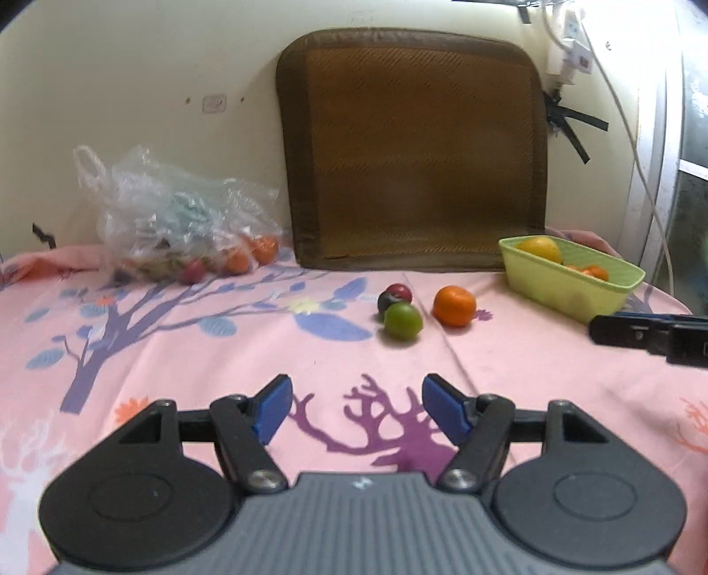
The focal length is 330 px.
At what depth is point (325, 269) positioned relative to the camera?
1.286ft

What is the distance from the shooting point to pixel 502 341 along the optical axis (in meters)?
0.263

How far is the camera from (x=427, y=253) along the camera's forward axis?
0.428 m

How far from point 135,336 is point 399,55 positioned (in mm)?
437

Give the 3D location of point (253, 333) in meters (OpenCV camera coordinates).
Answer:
(-0.088, 0.023, 0.256)

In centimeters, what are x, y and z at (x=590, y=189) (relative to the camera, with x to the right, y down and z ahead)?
(41.9, -21.2, 47.4)

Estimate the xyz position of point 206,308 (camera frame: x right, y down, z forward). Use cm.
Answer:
(-14.8, 0.4, 28.8)

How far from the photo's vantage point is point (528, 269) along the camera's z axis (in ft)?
1.076

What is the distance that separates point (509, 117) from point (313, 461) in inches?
18.93

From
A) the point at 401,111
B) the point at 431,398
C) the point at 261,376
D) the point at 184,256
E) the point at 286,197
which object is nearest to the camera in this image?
the point at 431,398

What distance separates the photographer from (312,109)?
361mm

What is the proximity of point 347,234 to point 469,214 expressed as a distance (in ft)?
0.589

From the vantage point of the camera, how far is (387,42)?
1.066ft

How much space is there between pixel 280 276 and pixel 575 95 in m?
0.559

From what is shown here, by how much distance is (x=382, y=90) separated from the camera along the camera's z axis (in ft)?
1.169

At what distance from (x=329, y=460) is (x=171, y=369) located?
13.4cm

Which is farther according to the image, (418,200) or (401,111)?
(418,200)

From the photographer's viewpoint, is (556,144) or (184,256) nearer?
(184,256)

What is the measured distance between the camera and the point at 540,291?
1.076 ft

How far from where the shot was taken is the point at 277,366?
0.731 ft

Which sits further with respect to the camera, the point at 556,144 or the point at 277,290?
the point at 556,144

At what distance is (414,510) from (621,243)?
740mm

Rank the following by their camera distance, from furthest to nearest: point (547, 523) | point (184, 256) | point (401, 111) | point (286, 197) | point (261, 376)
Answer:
point (286, 197) → point (401, 111) → point (184, 256) → point (261, 376) → point (547, 523)
